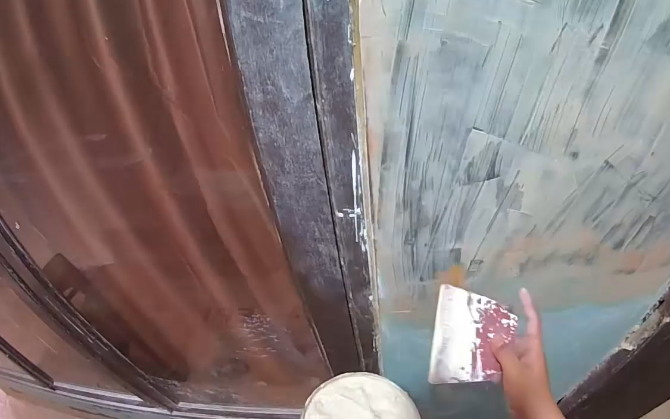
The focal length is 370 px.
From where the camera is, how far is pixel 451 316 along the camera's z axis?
422 millimetres

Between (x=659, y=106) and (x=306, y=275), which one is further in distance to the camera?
(x=306, y=275)

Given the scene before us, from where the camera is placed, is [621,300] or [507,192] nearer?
[507,192]

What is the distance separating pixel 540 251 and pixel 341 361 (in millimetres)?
456

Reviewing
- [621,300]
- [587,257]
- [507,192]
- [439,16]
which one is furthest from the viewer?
[621,300]

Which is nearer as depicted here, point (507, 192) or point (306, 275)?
point (507, 192)

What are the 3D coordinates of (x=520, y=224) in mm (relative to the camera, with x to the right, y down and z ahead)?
(225, 13, 408)

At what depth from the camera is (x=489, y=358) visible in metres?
0.387

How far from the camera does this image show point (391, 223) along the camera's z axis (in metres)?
0.427

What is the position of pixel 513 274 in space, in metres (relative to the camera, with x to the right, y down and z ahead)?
(0.254, 0.089, 0.473)

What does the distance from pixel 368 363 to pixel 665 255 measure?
1.983 feet

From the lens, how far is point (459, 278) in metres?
0.482

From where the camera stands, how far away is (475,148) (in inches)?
13.72

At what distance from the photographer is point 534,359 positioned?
35.4 cm

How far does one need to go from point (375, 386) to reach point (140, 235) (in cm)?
72.4

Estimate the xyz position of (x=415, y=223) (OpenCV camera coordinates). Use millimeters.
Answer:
(95, 16, 426)

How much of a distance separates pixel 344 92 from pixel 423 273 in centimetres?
27.4

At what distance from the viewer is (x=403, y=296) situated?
0.521 meters

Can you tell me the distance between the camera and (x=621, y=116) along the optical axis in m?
0.291

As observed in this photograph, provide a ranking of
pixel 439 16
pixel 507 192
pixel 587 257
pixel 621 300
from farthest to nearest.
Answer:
pixel 621 300, pixel 587 257, pixel 507 192, pixel 439 16

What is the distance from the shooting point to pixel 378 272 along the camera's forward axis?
0.486 meters

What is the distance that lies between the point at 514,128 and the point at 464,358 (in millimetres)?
271

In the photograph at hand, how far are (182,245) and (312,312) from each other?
1.341 feet
